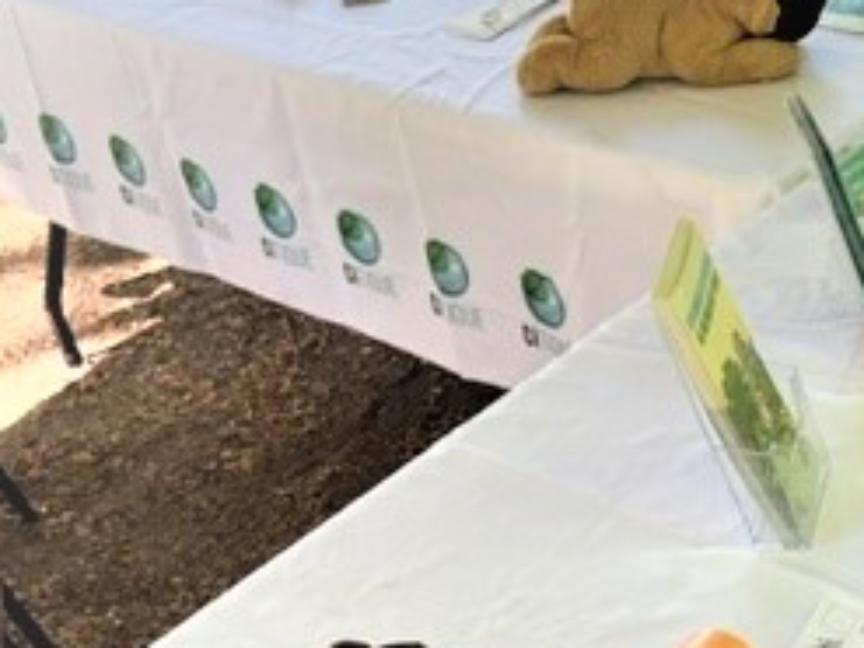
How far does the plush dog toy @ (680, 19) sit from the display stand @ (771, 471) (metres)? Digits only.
0.74
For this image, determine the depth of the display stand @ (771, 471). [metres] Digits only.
1.73
